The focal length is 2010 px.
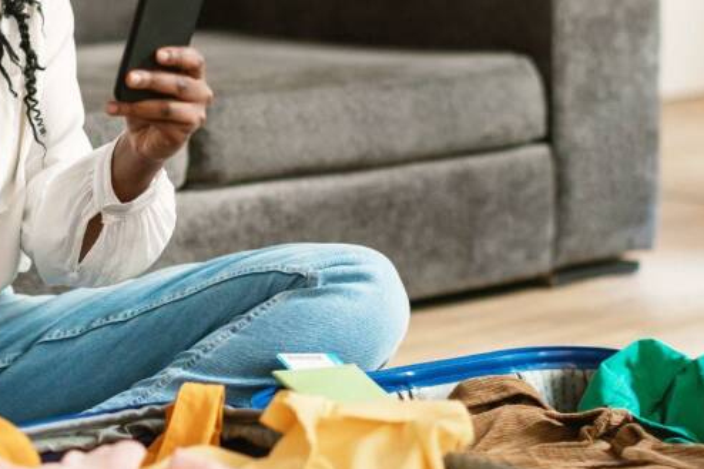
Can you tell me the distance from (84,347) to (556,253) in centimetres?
159

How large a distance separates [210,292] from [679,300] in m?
1.44

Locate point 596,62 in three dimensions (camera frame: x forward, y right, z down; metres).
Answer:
(3.47, 0.42, -0.30)

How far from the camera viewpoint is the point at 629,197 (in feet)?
11.7

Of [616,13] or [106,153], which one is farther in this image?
[616,13]

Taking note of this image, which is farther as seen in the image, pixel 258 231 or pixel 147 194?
pixel 258 231

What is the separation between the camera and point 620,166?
11.6 feet

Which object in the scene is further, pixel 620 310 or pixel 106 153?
pixel 620 310

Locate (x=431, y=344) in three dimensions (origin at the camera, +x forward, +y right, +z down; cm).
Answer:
(300, 12, 16)

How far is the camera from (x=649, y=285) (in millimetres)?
3444

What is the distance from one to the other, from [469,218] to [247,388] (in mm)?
1372

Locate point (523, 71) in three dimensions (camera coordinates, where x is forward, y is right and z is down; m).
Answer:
(3.40, 0.29, -0.27)

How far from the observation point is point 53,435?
5.84 ft

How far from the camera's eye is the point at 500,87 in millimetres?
3353

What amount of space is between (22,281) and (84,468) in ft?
3.45

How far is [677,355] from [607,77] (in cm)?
152

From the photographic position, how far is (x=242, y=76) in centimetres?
321

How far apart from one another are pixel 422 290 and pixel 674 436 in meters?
1.35

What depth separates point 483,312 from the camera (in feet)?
10.7

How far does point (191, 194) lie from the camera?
9.69 feet

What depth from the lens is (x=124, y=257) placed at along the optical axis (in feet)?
6.53
